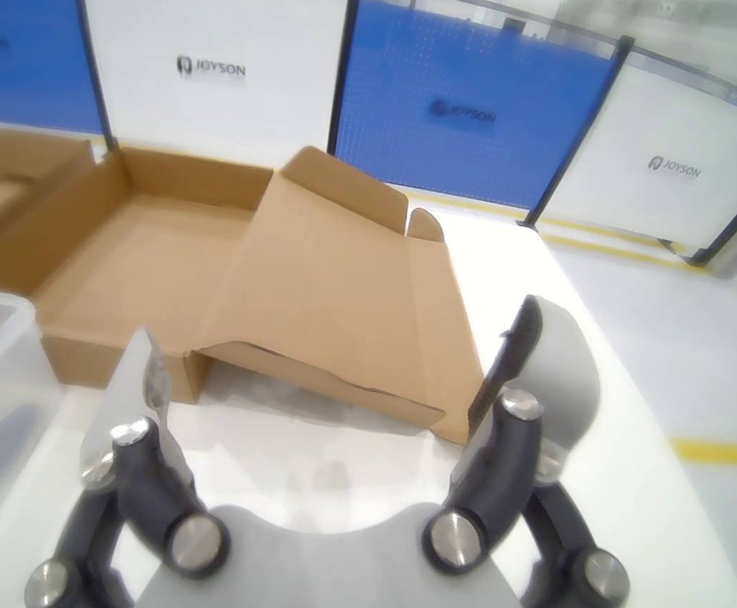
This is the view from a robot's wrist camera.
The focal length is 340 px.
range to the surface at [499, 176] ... 97.0 inches
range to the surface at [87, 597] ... 2.2 inches
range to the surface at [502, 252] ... 22.0 inches
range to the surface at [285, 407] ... 11.3 inches
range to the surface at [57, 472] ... 8.3 inches
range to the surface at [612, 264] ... 103.0 inches
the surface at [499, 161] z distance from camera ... 94.1 inches
